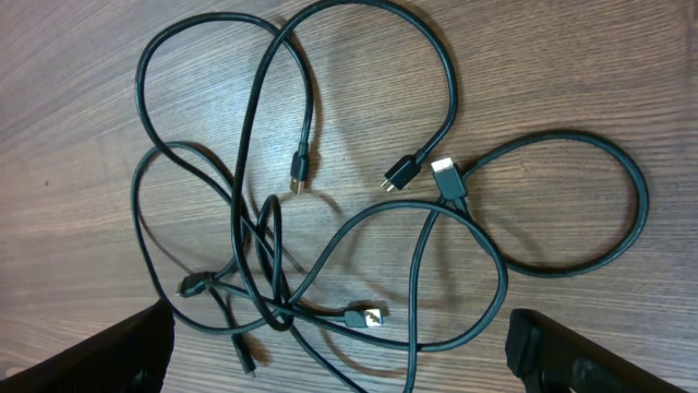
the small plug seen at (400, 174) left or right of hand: right
